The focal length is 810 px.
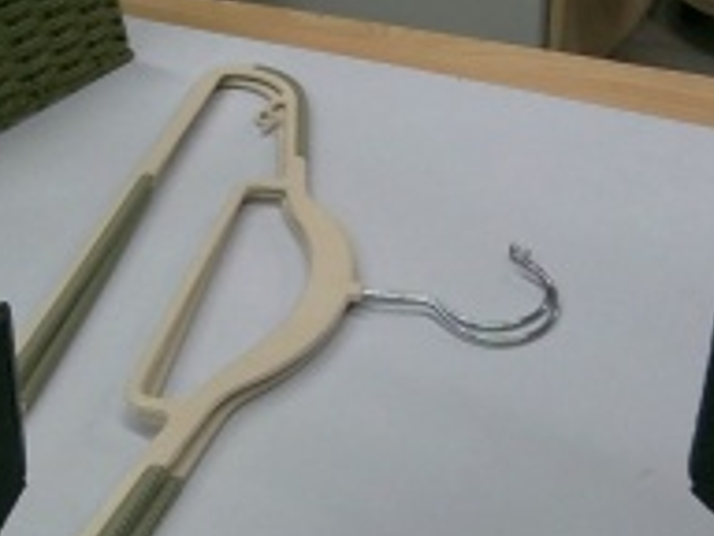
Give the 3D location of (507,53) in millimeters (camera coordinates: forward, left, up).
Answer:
(558, -100, 143)

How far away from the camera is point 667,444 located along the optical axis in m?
0.271

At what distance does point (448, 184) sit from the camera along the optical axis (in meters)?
0.403

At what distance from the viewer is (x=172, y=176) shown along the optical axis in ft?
1.409

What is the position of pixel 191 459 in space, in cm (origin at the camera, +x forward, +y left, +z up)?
(27.2, 5.7, -6.6)

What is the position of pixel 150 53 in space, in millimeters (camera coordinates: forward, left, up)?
(567, 147, 152)

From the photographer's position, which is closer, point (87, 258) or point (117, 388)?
point (117, 388)

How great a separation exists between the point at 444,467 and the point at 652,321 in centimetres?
10.5

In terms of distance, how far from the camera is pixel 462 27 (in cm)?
164.4

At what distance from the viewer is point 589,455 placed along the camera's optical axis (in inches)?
10.63

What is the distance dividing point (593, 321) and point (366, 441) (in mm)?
103

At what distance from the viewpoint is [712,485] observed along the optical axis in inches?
3.93

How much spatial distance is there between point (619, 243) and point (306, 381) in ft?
0.491

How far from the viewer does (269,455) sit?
10.93 inches

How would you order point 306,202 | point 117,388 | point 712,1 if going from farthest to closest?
1. point 712,1
2. point 306,202
3. point 117,388

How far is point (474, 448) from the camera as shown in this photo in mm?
275

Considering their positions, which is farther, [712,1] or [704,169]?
[712,1]

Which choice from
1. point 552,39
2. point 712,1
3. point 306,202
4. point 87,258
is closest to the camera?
point 87,258

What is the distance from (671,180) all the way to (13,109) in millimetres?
377

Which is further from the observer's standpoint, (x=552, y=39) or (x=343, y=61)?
(x=552, y=39)

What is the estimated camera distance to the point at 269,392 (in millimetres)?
301

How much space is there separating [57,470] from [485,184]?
9.31 inches

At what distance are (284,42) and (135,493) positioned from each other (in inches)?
16.48
